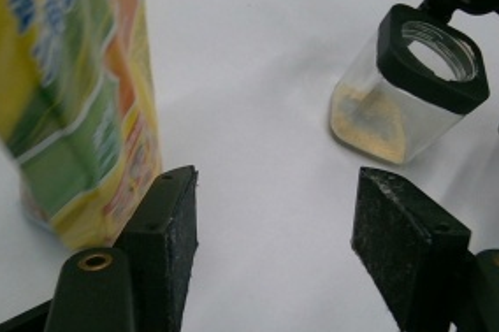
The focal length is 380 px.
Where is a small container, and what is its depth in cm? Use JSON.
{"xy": [410, 88], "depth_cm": 23.4}
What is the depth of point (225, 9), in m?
0.332
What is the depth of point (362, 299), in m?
0.235
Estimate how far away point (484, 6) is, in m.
0.265
